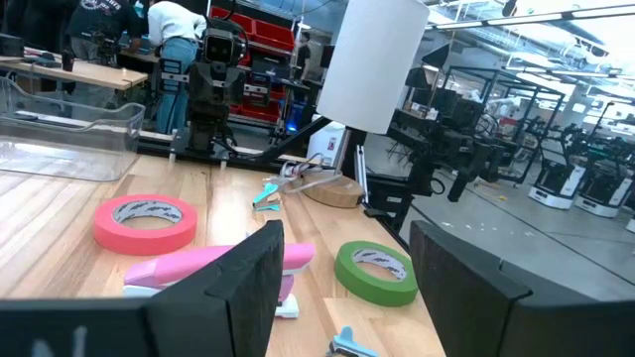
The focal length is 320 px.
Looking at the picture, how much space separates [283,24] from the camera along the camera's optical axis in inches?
147.76

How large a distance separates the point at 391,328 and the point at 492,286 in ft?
1.125

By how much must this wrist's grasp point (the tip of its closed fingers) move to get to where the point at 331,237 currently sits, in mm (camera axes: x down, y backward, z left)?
(75, -431, -10)

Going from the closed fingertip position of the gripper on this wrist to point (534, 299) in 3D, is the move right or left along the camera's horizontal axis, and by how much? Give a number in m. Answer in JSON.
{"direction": "right", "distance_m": 0.028}

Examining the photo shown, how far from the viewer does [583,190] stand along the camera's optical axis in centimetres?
417.3

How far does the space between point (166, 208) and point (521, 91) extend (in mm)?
4823

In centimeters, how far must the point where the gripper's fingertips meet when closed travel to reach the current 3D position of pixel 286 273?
22.5

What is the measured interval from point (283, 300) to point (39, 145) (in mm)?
454

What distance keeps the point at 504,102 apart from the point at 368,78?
4.392 m

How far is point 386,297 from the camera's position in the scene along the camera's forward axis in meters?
0.401

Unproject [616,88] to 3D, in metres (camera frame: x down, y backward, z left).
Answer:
(-1.151, -3.936, -3.669)

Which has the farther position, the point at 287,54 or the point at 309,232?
the point at 287,54

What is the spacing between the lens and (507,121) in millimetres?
4246

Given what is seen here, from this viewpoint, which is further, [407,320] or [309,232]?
[309,232]

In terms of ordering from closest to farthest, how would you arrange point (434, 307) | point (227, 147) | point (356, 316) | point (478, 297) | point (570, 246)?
point (478, 297), point (434, 307), point (356, 316), point (227, 147), point (570, 246)

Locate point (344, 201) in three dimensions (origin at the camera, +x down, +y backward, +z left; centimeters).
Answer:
(4.2, -67.8, -5.2)

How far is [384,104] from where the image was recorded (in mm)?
621

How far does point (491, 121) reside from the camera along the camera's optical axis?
14.054 feet

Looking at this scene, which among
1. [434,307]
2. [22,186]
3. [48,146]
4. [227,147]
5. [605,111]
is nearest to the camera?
[434,307]

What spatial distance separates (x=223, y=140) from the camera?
30.32 inches

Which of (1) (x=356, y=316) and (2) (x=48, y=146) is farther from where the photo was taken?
(2) (x=48, y=146)

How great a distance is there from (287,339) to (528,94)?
4885 mm

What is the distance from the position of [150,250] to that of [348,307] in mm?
245

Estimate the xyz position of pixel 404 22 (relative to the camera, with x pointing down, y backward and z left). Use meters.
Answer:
(-0.285, -0.571, -0.150)

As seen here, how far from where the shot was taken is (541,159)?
13.874 feet

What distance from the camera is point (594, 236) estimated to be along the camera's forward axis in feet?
12.448

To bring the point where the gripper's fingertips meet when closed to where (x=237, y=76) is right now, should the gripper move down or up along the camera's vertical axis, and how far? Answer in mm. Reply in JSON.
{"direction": "up", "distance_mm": 190}
